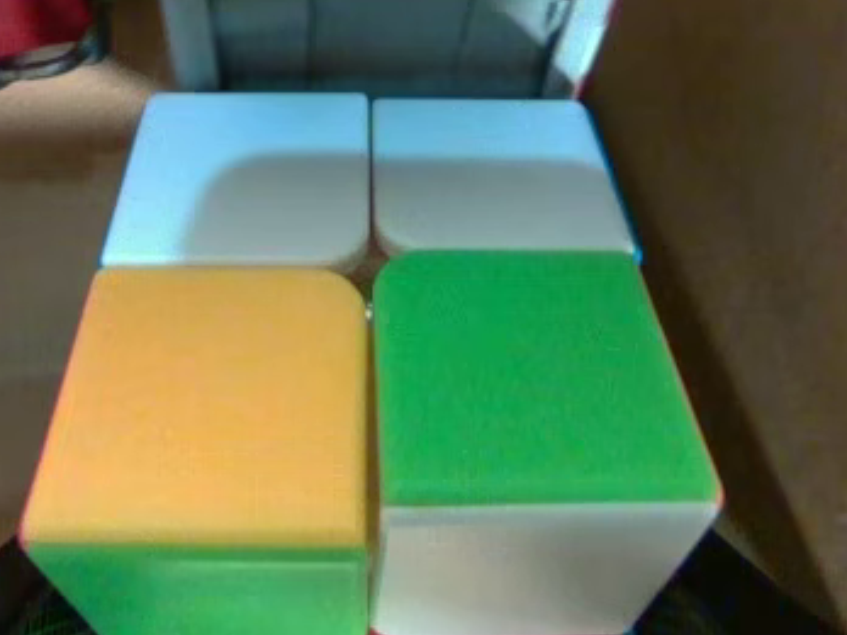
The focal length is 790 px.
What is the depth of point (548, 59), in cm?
8.1
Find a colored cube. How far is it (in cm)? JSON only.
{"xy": [541, 456], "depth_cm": 5.7}
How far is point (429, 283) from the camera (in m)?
0.065
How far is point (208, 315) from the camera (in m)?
0.064
